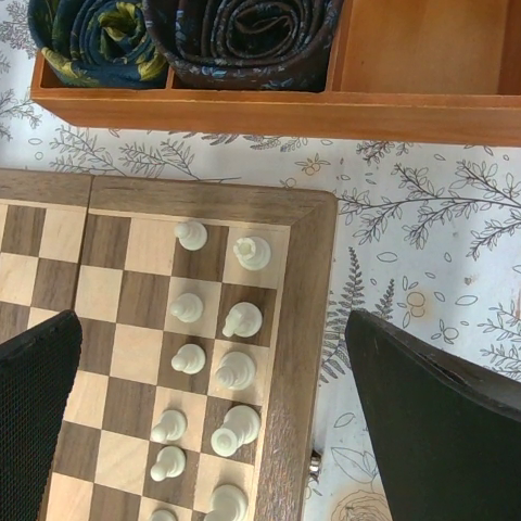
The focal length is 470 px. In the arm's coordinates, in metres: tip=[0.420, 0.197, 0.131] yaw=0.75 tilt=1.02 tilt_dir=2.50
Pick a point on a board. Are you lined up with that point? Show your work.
Board: at (86, 254)
Where the gripper would land, going straight down: (272, 322)
Error right in the image ≈ -0.110 m
Error up in the image ≈ 0.041 m
Image right, in the arm's axes = (cos(yaw), sin(yaw)) = (cos(0.75), sin(0.75)) = (0.732, 0.682)
Image up, in the arm's axes = (-sin(yaw), cos(yaw)) = (-0.682, 0.732)
Move = error right · image right + error up · image up = -0.110 · (0.732, 0.682) + 0.041 · (-0.682, 0.732) = (-0.108, -0.045) m
Goal = tip + move = (0.420, 0.197) + (-0.108, -0.045) = (0.312, 0.152) m
Length of the move = √((-0.108)² + (-0.045)²) = 0.117 m
Lined up (within 0.02 m)? 0.117 ≥ 0.02, so no
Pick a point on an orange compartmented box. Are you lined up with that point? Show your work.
Orange compartmented box: at (515, 73)
Where the gripper would land, going straight down: (272, 322)
Error right in the image ≈ 0.119 m
Error up in the image ≈ 0.115 m
Image right, in the arm's axes = (cos(yaw), sin(yaw)) = (cos(0.75), sin(0.75)) = (0.732, 0.682)
Image up, in the arm's axes = (-sin(yaw), cos(yaw)) = (-0.682, 0.732)
Move = error right · image right + error up · image up = 0.119 · (0.732, 0.682) + 0.115 · (-0.682, 0.732) = (0.009, 0.165) m
Goal = tip + move = (0.420, 0.197) + (0.009, 0.165) = (0.429, 0.362) m
Length of the move = √(0.009² + 0.165²) = 0.165 m
Lined up (within 0.02 m)? 0.165 ≥ 0.02, so no
